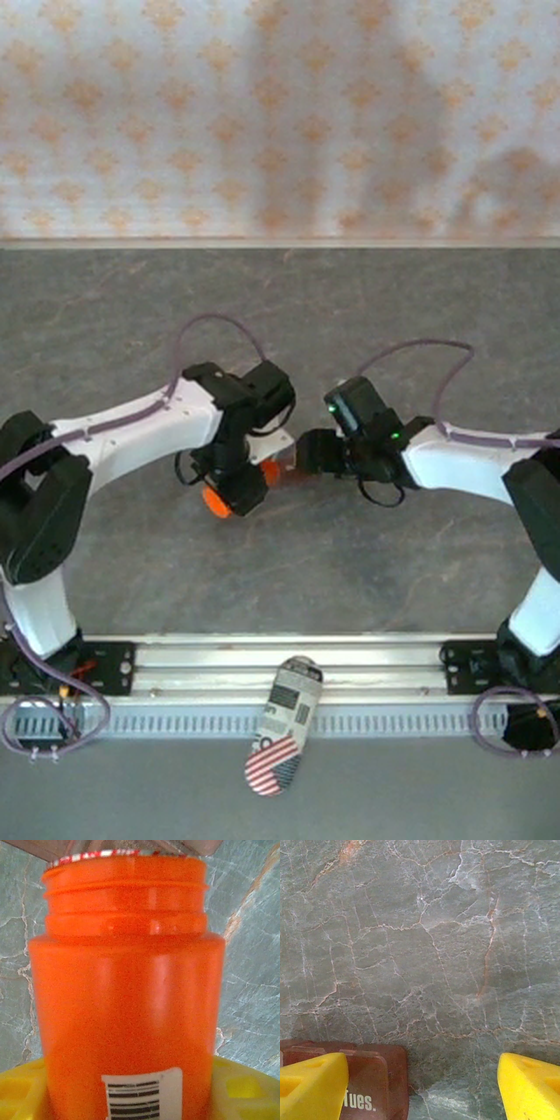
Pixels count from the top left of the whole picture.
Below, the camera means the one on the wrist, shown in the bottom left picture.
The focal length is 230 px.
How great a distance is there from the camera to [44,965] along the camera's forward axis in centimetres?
5.2

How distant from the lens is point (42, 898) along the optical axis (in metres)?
0.103

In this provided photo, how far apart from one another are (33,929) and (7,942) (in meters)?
0.016

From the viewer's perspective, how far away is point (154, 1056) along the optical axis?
0.172ft

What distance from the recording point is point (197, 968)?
52 mm

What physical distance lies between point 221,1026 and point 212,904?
73 millimetres

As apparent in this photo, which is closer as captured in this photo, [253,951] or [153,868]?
[153,868]

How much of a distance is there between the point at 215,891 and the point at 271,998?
7.0 centimetres

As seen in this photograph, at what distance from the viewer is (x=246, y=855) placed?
0.326ft

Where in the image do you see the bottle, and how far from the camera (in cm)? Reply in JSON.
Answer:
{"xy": [126, 1003], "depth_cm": 4.8}

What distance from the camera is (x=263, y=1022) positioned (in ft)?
0.459

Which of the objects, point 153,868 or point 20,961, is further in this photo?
point 20,961

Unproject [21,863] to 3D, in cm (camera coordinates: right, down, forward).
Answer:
(-5.1, -5.0, 9.6)

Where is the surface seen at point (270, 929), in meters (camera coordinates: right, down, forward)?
(0.064, -0.025, 0.114)

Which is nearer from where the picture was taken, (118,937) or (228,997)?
(118,937)

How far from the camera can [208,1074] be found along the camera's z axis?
0.065 metres

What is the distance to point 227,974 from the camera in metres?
0.125

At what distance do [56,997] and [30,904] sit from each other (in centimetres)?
7.2
